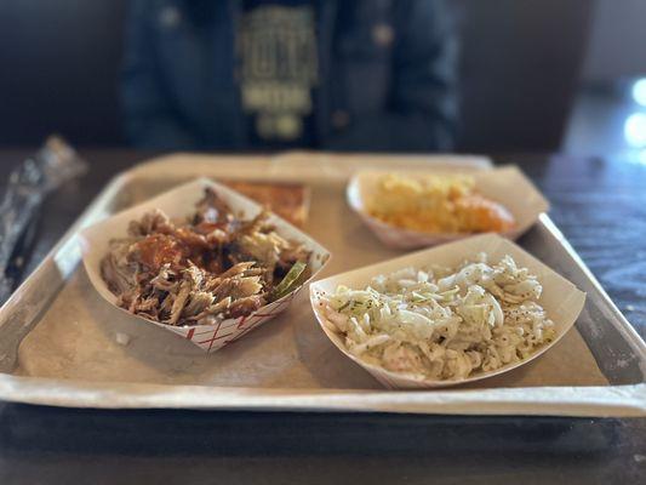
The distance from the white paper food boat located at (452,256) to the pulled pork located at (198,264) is 6 inches.
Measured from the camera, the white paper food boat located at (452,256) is 19 inches away.
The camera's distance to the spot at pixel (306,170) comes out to 24 inches.
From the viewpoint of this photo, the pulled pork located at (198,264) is 18 inches away.
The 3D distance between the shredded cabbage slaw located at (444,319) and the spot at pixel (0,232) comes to 12 inches.
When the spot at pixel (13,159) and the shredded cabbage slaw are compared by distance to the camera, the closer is the shredded cabbage slaw.
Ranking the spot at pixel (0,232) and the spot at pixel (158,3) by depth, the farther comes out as the spot at pixel (158,3).
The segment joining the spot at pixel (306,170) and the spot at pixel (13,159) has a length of 9 inches.
